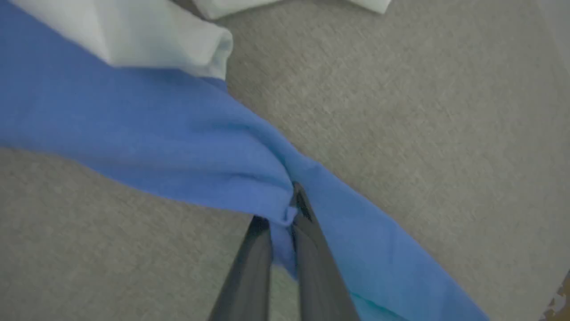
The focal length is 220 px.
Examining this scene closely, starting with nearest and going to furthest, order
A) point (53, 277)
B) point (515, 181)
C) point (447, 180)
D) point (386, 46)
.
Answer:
point (53, 277), point (386, 46), point (447, 180), point (515, 181)

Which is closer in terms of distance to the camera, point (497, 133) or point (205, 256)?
point (205, 256)

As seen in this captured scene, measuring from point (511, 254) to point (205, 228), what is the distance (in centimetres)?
29.7

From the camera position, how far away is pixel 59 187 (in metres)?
0.098

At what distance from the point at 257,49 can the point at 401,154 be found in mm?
112

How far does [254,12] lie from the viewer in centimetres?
11.1

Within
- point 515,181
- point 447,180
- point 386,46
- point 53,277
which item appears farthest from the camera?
point 515,181

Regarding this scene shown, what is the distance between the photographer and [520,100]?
0.197 metres

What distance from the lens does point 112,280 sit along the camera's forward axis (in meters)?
0.109

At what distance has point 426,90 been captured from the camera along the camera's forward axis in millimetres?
150

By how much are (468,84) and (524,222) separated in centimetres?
17.1

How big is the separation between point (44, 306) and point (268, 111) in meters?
0.152

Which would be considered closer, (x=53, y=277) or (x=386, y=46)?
(x=53, y=277)

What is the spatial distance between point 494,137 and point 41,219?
314mm

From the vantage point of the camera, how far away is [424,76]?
149mm

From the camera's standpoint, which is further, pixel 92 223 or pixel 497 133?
pixel 497 133

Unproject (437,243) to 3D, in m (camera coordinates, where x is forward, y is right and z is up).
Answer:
(0.169, 0.121, -0.066)

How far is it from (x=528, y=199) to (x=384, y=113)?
0.216 metres

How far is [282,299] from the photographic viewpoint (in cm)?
12.7

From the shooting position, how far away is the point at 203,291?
0.121 m

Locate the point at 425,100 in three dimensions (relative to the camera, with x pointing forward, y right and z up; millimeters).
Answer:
(150, 99, 42)

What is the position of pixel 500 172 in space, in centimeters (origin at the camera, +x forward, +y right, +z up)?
(19.2, 19.8, -1.2)

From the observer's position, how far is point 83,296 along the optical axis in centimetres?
10.6
